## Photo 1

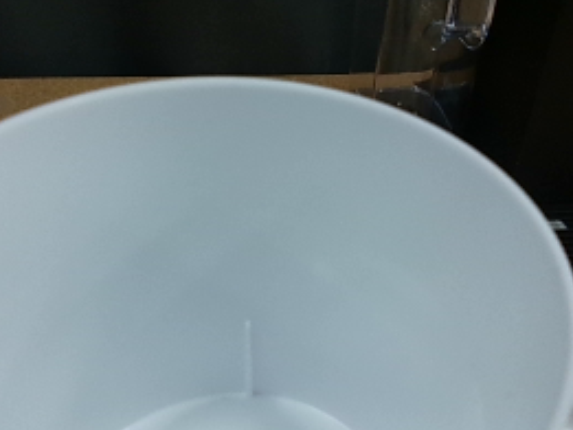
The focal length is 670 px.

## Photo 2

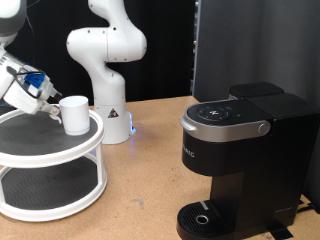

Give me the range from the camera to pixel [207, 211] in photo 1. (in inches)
4.2 inches

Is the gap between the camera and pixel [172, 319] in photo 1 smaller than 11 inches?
yes

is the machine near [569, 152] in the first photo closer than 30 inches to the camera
yes

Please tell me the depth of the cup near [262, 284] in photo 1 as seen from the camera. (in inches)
4.6 inches

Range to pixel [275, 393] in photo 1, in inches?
5.1 inches

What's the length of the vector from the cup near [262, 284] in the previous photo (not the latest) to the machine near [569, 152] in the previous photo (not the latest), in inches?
15.0 inches

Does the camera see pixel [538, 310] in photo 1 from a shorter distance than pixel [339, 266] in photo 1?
yes

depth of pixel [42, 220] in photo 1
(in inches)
3.7 inches

